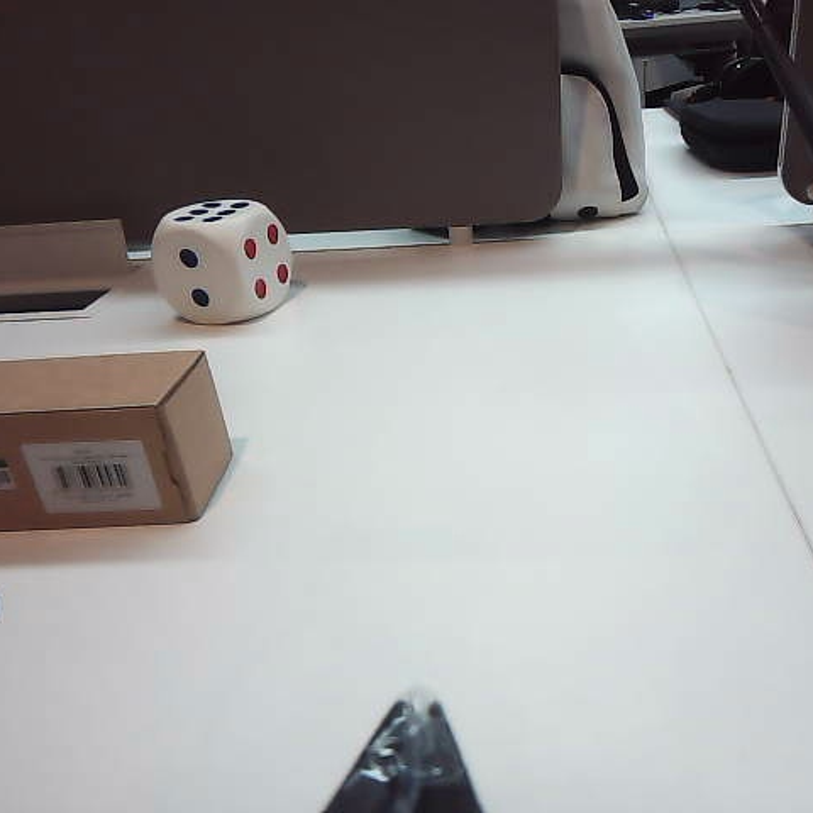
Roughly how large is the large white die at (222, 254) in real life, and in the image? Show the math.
Real size ≈ 10.1 cm
Edges: (222, 200), (222, 322)
Size in pixels = 322 - 200 = 122 px
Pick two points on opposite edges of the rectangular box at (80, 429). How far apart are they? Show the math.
Real size ≈ 8.8 cm
Edges: (77, 358), (86, 526)
Size in pixels = sqrt((86 - 77)^2 + (526 - 358)^2) = 168 px
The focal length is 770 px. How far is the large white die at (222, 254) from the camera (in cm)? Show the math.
Distance = focal length * real size / size in pixels = 770 * 10.1 / 122 = 63.7 cm
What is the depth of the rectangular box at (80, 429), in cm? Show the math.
Distance = focal length * real size / size in pixels = 770 * 8.8 / 168 = 40.3 cm
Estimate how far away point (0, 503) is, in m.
0.39
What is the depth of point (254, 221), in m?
0.61
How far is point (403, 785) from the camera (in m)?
0.09
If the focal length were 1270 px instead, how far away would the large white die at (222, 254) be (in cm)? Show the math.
Distance = focal length * real size / size in pixels = 1270 * 10.1 / 122 = 105.1 cm
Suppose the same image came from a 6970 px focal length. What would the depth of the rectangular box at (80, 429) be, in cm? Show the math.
Distance = focal length * real size / size in pixels = 6970 * 8.8 / 168 = 365.1 cm
